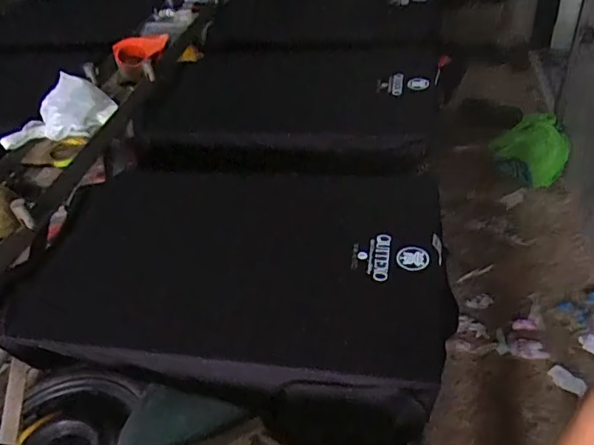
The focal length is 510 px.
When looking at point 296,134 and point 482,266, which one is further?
point 482,266

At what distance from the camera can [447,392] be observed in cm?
154.0

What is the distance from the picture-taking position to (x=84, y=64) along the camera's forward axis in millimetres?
1297

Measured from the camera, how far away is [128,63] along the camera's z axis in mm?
1307

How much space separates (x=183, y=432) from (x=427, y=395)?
1.365ft

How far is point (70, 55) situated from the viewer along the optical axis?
130.3 cm

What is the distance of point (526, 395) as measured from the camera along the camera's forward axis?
1.52m

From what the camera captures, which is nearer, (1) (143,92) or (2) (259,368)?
(2) (259,368)

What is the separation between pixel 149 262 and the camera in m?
1.02

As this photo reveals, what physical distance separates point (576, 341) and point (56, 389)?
5.030 ft

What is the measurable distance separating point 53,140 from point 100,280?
34.7 centimetres

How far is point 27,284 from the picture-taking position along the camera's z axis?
2.898ft

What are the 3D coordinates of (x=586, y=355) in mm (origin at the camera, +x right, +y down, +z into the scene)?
(919, 421, 1594)

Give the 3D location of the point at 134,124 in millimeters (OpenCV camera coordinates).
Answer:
(-388, -233, 1212)

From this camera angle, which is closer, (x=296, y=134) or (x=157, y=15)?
(x=296, y=134)

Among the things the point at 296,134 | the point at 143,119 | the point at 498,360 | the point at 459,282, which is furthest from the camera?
the point at 459,282

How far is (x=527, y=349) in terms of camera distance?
5.346 ft

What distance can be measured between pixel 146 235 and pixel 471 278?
129.8cm

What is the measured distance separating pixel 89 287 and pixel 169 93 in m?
0.53

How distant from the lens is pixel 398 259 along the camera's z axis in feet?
2.50

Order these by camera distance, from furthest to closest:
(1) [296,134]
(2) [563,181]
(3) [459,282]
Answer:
(2) [563,181] → (3) [459,282] → (1) [296,134]

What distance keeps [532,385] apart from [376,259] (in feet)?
3.56

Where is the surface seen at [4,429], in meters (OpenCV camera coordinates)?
(-0.568, 0.402, 0.988)
